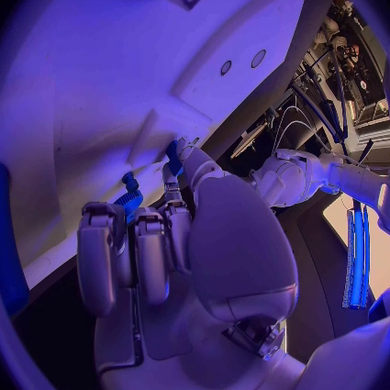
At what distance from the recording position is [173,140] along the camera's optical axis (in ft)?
0.425

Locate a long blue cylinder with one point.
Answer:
(4, 241)

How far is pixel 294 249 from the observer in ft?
5.290

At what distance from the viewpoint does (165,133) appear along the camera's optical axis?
0.111 metres

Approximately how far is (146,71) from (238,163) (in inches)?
94.56

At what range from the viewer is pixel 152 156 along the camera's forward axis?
124 mm

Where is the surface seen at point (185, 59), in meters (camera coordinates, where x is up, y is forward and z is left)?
(0.070, 0.061, 0.007)

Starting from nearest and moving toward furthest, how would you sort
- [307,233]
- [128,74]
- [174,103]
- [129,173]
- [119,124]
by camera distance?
[128,74]
[119,124]
[174,103]
[129,173]
[307,233]

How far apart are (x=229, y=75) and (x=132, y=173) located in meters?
0.131

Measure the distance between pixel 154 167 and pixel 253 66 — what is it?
0.161 meters

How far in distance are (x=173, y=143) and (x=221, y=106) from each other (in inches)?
3.01

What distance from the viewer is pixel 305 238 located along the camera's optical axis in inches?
61.49

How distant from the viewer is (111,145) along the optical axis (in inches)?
3.02

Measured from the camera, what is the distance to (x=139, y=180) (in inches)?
6.27

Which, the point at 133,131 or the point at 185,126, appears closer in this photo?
the point at 133,131

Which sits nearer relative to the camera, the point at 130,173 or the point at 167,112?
the point at 167,112

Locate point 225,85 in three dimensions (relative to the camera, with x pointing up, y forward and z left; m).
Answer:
(0.090, 0.106, -0.030)

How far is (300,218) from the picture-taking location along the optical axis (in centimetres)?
193.1
